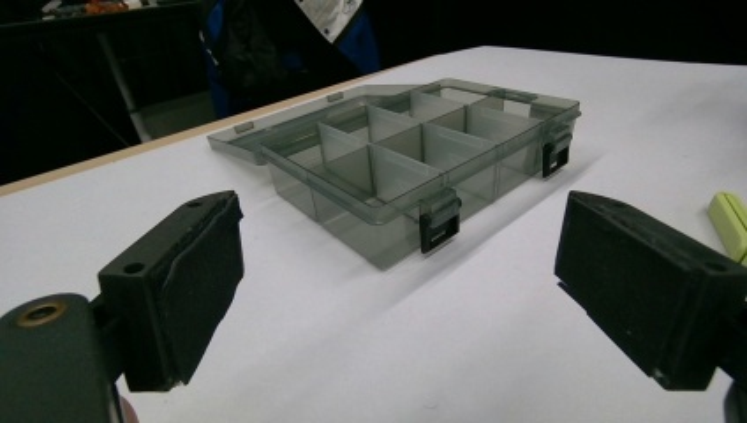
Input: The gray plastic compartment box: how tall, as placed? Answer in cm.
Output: 4.1
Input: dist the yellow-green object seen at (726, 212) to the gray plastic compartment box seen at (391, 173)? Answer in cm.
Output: 18.1
